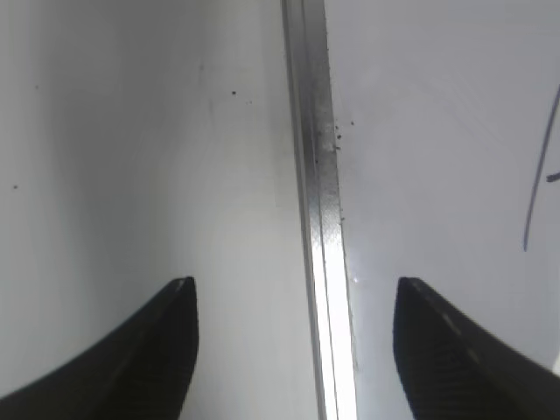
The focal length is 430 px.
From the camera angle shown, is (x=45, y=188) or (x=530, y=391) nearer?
(x=530, y=391)

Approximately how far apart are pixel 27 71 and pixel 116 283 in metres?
0.109

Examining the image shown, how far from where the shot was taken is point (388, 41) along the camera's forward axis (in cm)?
20.8

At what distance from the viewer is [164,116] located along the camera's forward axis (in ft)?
0.687

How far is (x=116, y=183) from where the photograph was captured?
0.691 feet

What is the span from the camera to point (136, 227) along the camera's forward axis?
0.213 meters

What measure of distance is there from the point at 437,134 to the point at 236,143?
9.9cm

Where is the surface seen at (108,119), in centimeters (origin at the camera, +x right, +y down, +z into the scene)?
(-8.3, -3.7, 20.8)

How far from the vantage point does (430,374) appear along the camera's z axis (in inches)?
3.69

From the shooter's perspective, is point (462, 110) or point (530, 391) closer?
point (530, 391)

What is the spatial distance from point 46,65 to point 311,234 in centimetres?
15.0

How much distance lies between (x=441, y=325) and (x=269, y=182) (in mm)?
135

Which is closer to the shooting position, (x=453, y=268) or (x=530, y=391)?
(x=530, y=391)

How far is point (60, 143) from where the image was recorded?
20.8 centimetres

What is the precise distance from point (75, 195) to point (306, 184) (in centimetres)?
11.2

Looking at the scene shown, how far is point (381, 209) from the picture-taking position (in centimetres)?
21.5

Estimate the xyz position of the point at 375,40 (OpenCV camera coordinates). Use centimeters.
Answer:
(4.6, -7.5, 20.8)

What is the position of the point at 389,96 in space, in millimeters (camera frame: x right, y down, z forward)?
(53, -48, 210)

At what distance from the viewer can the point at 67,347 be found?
21.6 cm

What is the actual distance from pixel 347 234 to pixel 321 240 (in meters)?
0.013

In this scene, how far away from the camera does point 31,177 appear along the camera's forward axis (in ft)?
0.682
